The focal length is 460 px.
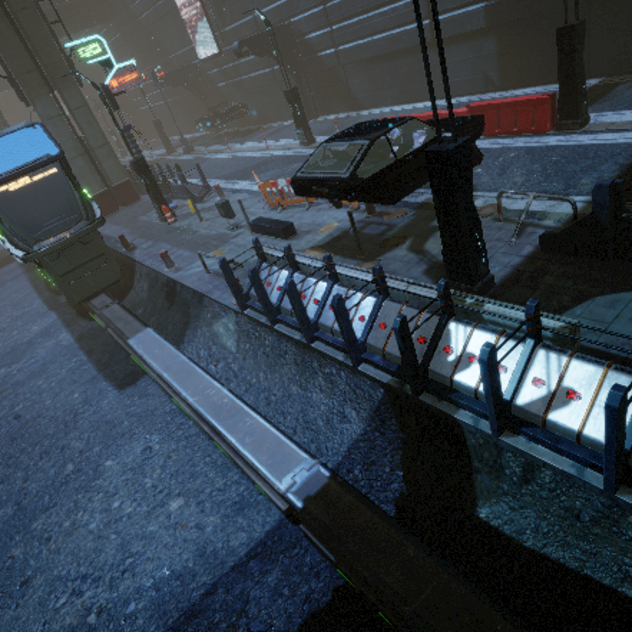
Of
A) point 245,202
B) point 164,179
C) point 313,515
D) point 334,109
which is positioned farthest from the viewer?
point 334,109

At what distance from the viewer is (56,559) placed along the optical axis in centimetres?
729

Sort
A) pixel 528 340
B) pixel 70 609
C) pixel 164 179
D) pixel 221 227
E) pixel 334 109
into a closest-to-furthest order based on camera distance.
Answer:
pixel 528 340 → pixel 70 609 → pixel 221 227 → pixel 164 179 → pixel 334 109

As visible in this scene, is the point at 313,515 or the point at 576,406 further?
the point at 313,515

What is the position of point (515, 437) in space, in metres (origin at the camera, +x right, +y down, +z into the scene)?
(2.24, 1.37, 5.13)

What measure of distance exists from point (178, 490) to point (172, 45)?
37430 millimetres

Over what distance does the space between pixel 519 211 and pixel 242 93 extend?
27577 millimetres

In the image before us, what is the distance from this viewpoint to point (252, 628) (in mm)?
5443

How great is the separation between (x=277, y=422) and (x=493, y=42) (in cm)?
1708

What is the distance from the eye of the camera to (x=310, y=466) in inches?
246

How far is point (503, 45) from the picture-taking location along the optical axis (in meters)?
17.3

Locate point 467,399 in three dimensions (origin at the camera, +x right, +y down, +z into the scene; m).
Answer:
(1.87, 1.03, 5.62)

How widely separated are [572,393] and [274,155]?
1990 centimetres

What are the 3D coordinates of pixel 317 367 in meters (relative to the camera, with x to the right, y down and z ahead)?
(0.02, 0.89, 7.90)

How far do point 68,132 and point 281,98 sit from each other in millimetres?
13295

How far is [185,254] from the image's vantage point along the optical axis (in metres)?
14.3

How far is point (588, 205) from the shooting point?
8.85 meters

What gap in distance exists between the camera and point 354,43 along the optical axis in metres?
22.2

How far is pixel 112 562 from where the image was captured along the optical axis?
6.90 m

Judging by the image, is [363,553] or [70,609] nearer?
[363,553]

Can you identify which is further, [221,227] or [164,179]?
[164,179]

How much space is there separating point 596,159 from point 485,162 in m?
2.79

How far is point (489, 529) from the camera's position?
17.1ft
